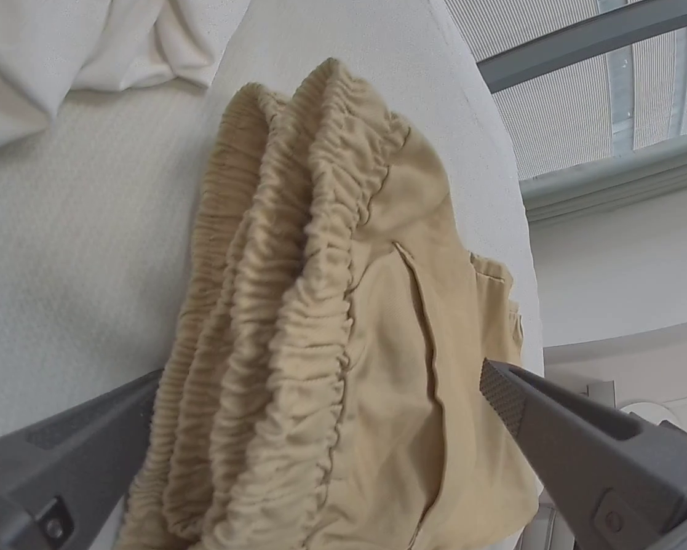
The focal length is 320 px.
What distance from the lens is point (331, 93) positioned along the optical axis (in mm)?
68

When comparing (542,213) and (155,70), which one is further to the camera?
(542,213)

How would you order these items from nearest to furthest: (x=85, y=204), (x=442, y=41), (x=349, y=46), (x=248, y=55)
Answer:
(x=85, y=204)
(x=248, y=55)
(x=349, y=46)
(x=442, y=41)

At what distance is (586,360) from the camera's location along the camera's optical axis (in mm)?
1931

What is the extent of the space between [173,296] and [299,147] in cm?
5.6

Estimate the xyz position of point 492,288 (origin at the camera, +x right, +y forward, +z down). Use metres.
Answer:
(0.141, 0.290, 0.016)

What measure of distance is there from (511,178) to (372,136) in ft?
3.287

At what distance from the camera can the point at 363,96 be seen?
2.88 inches

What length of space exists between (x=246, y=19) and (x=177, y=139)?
2.94 inches

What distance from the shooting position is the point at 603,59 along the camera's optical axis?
917 millimetres

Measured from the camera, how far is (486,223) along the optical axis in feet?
1.397

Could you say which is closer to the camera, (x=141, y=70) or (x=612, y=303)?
(x=141, y=70)

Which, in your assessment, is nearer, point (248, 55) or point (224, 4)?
point (224, 4)

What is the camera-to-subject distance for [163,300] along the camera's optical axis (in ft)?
0.273

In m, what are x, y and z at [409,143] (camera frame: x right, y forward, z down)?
(0.020, 0.089, -0.039)

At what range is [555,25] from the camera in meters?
0.920

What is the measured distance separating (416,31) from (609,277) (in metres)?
1.958

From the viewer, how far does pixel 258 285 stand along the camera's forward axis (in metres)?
0.065

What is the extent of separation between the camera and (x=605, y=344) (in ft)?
5.286

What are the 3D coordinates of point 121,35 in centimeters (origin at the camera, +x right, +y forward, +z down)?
(-6.2, 6.0, -6.3)

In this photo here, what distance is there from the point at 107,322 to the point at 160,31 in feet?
0.287

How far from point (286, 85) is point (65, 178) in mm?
105

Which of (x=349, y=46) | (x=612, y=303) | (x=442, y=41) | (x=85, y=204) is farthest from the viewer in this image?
(x=612, y=303)
